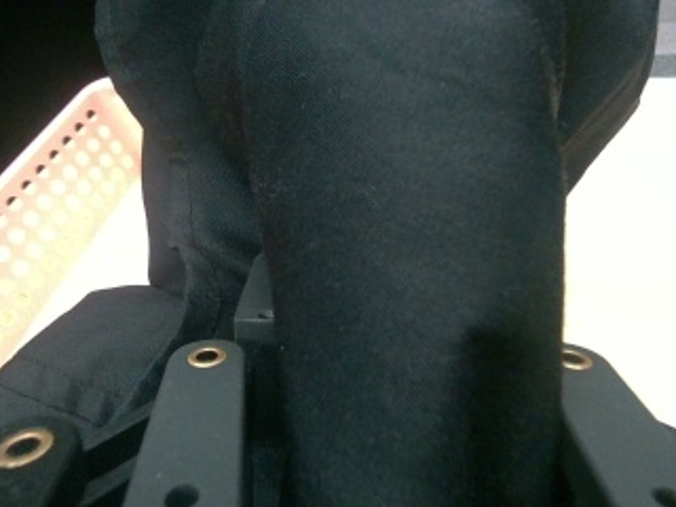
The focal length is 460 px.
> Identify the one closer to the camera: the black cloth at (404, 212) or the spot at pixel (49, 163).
The black cloth at (404, 212)
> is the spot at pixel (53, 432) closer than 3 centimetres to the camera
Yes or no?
No
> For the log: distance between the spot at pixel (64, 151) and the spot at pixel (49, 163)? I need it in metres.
Approx. 0.015 metres
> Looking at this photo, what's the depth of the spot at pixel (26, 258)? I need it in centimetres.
Approx. 30.3 centimetres
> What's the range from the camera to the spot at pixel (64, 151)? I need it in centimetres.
Approx. 31.9 centimetres
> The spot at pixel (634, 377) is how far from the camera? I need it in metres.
Approx. 0.218 metres
